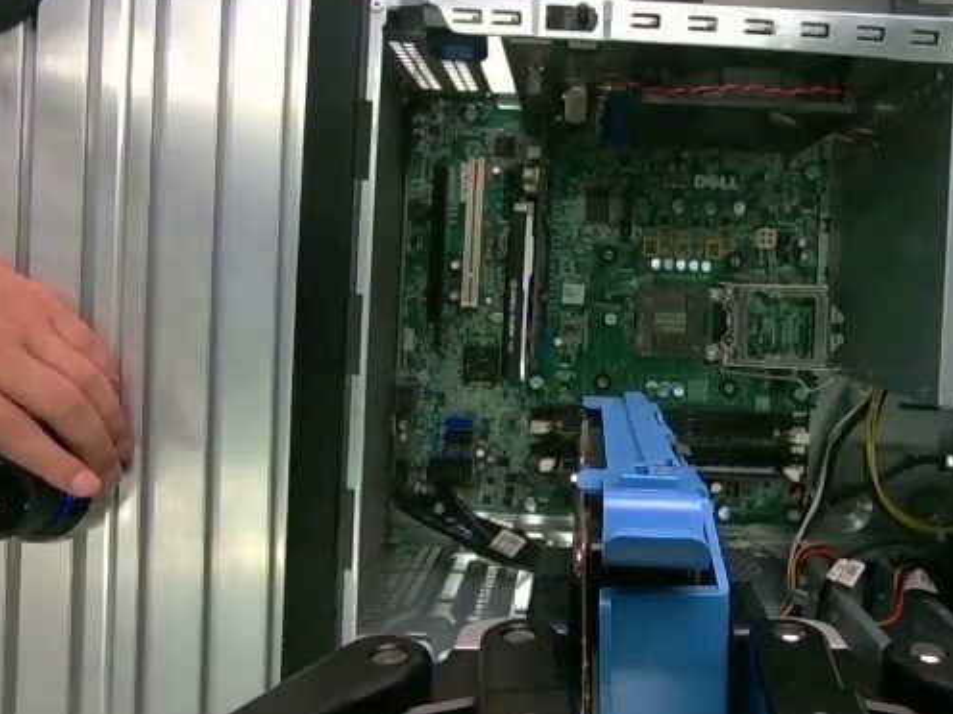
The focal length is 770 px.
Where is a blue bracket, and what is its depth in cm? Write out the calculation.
Position in the image: (665, 622)
Edge pixels: (604, 574), (722, 564)
Span in pixels = √((722 − 604)² + (574 − 564)²) = 118 px
Actual span ≈ 2.1 cm
Depth = focal length × actual span ÷ span in pixels = 770 × 2.1 ÷ 118 = 13.7 cm
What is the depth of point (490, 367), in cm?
44.7
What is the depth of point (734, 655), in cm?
12.8
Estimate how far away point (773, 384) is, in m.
0.45
